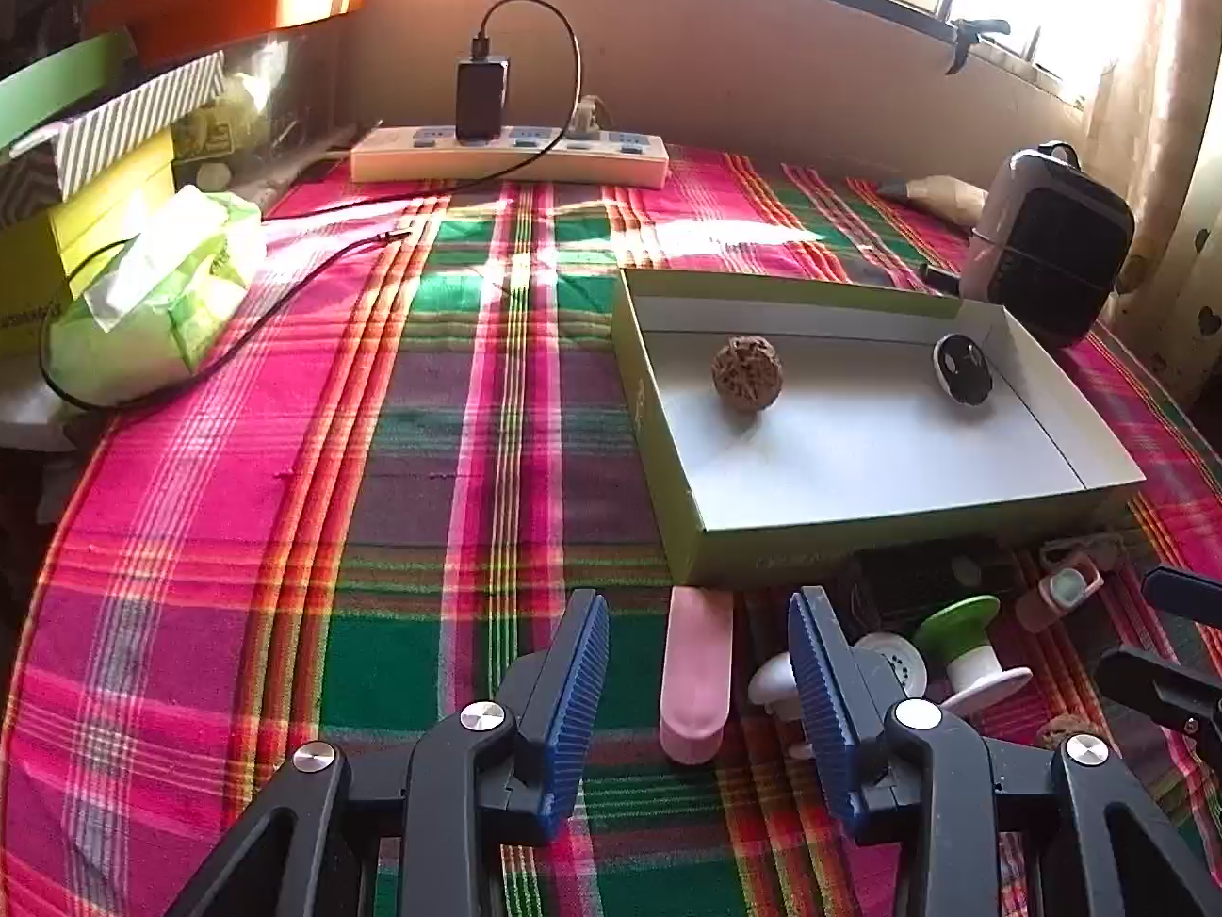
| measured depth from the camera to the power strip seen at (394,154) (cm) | 35.6 |
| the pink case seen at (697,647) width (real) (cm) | 1.7 |
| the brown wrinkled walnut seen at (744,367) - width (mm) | 29 |
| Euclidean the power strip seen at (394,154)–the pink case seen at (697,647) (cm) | 41.9 |
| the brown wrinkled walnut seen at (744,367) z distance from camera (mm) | 234 |
